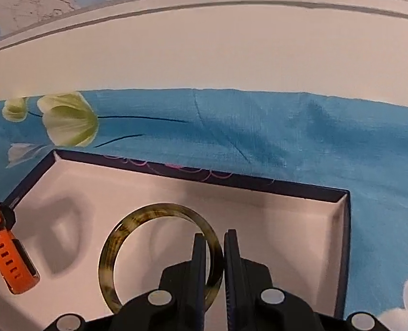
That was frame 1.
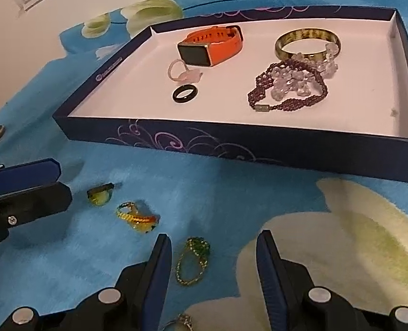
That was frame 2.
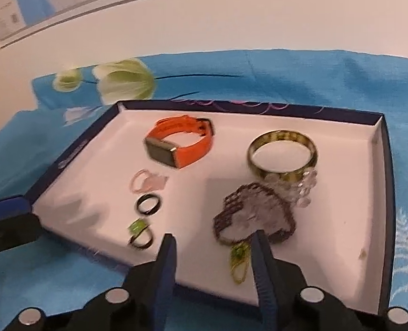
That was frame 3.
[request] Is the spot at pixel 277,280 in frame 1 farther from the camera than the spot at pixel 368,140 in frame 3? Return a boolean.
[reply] False
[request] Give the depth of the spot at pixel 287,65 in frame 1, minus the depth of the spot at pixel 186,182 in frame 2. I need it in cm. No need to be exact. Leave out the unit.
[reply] 8
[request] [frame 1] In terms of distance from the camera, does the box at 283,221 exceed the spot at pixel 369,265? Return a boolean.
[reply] True
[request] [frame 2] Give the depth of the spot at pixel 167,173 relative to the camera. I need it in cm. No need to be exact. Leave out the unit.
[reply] 19
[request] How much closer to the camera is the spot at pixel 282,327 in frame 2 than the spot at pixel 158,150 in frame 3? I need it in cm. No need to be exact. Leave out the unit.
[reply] 20
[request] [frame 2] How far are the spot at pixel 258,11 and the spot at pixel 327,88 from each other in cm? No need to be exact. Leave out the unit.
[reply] 14
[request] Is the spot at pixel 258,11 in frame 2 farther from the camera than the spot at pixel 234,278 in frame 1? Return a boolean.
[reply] True
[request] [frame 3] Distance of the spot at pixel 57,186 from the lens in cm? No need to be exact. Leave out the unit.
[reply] 27
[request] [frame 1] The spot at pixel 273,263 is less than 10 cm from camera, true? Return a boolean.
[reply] False
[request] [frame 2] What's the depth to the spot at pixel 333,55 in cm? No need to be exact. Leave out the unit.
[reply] 22
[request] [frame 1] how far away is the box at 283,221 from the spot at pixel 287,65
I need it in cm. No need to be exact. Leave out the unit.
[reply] 15
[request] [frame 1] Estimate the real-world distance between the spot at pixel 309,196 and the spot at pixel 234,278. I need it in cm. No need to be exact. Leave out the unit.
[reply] 14
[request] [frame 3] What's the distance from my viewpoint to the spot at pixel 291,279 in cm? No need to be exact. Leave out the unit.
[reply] 9
